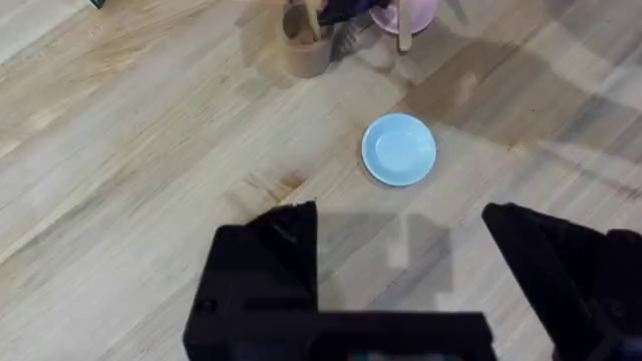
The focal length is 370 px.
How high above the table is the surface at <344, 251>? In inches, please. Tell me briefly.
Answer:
The surface at <344, 251> is 0.0 inches above the table.
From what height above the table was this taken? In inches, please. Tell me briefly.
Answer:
The camera is 15.1 inches above the table.
